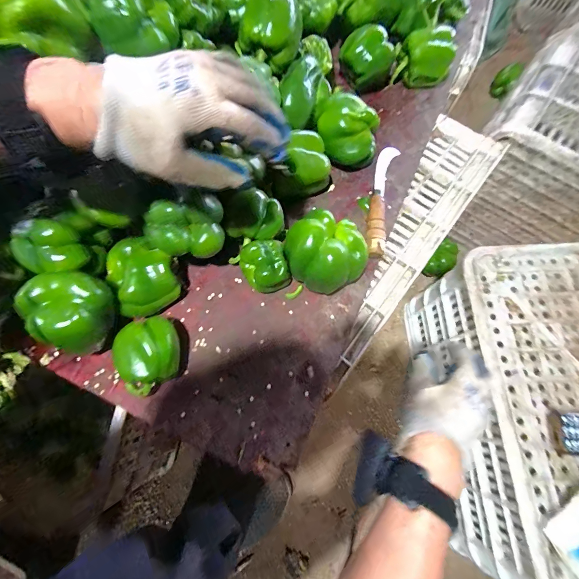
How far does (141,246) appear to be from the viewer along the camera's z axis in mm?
395

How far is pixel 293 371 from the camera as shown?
0.390 m

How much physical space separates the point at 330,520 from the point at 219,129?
707 mm

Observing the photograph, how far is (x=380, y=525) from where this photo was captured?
0.917ft

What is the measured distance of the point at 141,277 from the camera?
1.202ft

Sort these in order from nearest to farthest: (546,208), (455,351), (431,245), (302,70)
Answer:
(455,351) < (302,70) < (431,245) < (546,208)

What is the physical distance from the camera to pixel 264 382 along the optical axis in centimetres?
38.7

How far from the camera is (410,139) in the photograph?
0.497 metres

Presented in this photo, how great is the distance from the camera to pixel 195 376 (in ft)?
1.269

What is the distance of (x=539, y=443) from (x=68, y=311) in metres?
0.601

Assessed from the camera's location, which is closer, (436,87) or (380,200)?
(380,200)

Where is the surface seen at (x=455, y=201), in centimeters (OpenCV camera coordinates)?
(24.6, -13.0, 48.0)

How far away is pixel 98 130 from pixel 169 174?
0.053 metres

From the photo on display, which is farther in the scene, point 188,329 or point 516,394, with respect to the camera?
point 516,394

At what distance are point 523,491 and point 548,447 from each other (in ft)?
0.223

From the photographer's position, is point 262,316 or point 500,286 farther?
point 500,286

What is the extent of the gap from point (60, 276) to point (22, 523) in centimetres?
38.9

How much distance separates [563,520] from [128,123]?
61.6 centimetres

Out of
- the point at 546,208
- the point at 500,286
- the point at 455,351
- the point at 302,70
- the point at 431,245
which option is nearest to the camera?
the point at 455,351

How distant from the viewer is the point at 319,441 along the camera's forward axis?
697 mm

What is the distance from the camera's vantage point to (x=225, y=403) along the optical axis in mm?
377

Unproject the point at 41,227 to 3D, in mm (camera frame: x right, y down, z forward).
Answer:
(-271, -68, 353)

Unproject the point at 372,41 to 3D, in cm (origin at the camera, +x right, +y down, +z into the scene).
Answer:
(11.9, -35.6, 46.4)
